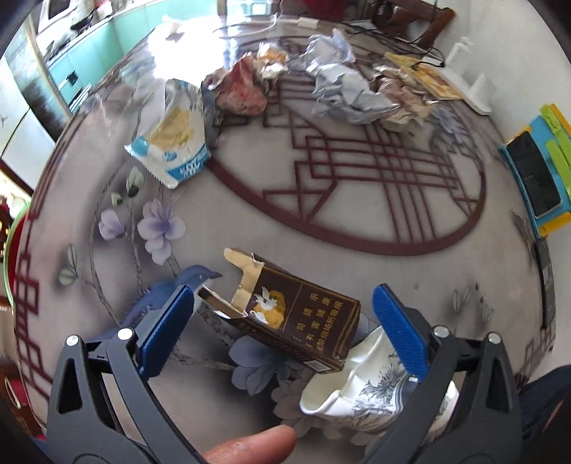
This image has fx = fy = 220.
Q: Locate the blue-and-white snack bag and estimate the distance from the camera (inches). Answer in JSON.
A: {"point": [175, 139], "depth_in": 6.3}
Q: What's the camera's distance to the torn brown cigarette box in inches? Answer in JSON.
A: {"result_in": 4.5}
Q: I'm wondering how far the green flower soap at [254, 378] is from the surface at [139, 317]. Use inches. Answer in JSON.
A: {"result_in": null}
